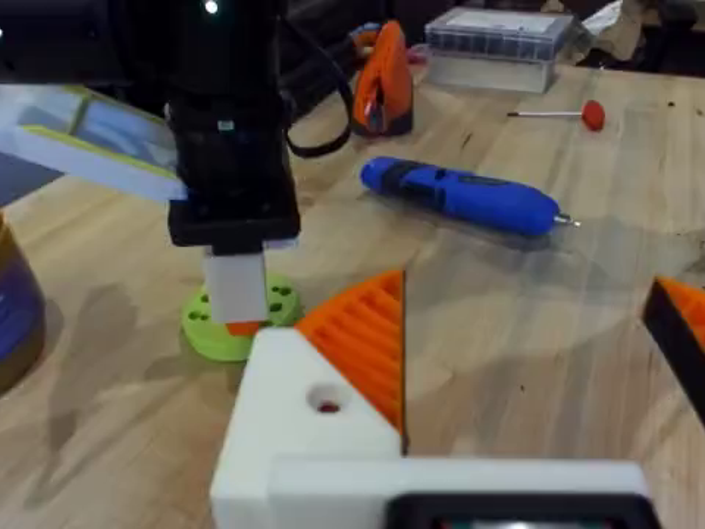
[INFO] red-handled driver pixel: (x=561, y=112)
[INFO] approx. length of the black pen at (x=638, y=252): Not in frame
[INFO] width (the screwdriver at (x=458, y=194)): 5 cm
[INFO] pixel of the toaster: Not in this picture
